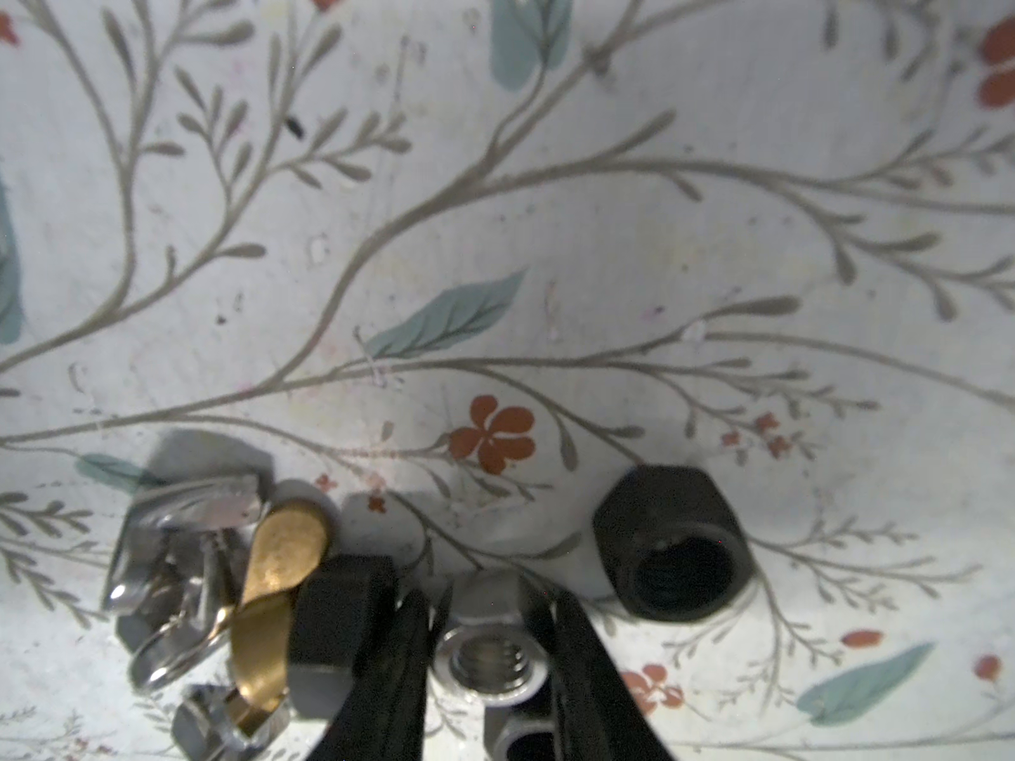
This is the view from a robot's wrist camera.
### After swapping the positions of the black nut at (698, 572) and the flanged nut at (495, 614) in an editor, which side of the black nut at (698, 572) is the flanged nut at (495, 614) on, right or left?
right

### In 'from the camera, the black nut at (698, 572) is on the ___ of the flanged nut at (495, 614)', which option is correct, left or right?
right

